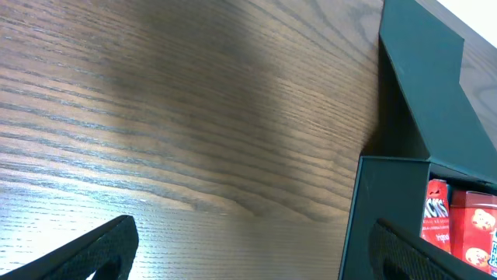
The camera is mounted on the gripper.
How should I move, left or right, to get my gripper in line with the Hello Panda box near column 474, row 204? Right
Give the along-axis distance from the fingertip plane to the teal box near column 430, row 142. 15.2cm
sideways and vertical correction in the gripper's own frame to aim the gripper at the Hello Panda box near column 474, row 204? Right by 26.4cm; down by 12.6cm
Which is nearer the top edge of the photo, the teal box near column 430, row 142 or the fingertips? The teal box near column 430, row 142
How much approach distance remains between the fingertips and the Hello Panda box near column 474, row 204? 16.1cm
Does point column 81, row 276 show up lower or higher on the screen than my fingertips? Lower
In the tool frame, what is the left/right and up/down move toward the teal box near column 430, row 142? Right by 18.0cm; down by 4.0cm
